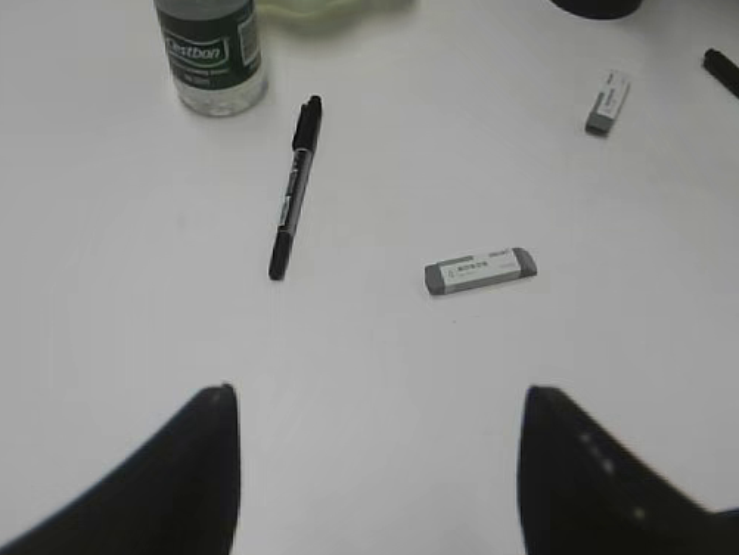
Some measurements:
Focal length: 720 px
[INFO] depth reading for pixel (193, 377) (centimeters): 37
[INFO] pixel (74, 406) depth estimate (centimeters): 36
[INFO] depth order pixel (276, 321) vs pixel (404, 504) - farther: pixel (276, 321)
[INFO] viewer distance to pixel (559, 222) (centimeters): 44
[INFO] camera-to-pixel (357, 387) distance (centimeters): 37
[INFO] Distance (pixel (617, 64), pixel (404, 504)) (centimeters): 36
